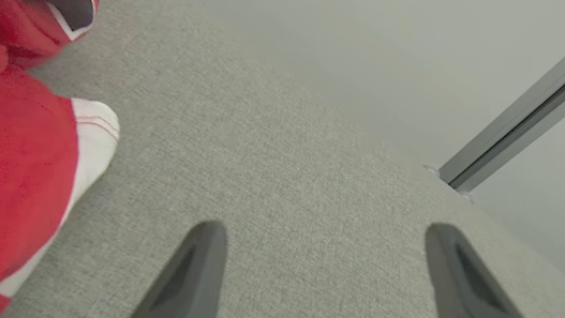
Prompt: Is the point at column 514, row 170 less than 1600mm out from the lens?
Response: Yes.

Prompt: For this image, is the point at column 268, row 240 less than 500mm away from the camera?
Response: Yes.

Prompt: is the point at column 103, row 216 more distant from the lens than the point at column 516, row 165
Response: No.

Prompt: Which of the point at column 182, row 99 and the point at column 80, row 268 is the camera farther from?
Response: point at column 182, row 99

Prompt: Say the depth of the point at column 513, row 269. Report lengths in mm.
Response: 402

